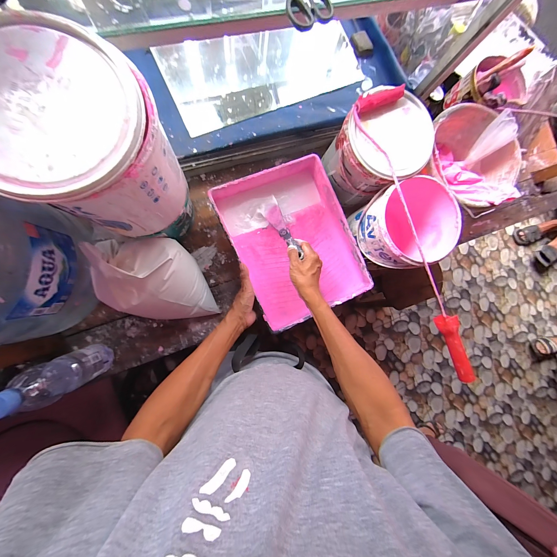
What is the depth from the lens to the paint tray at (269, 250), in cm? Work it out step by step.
Edge pixels: (247, 176), (311, 317)
Physical span across the view ~ 37.8 cm
Span in pixels = sqrt((311 - 247)**2 + (317 - 176)**2) = 155 px
Focal length ~ 240 px
Distance from the camera = focal length * physical span / span in pixels = 240 * 37.8 / 155 = 58.5 cm
